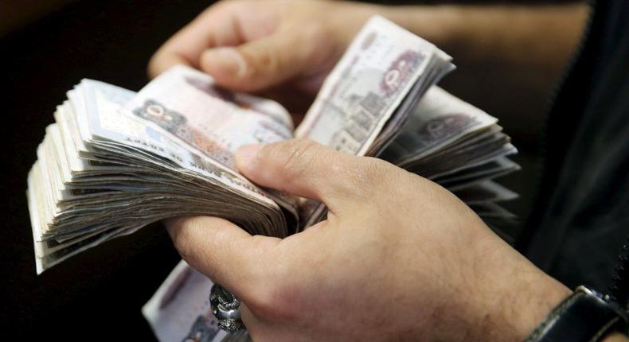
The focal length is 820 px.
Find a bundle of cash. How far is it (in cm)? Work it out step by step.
Location: (202, 139)
Endpoints: (31, 199), (489, 115)
Apparent size = sqrt((489 - 31)^2 + (199 - 115)^2) = 466 px
Real size: about 21.0 cm
Depth = focal length * real size / apparent size = 820 * 21.0 / 466 = 37.0 cm
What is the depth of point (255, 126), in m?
0.397
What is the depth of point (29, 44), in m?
0.356
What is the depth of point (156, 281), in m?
0.408
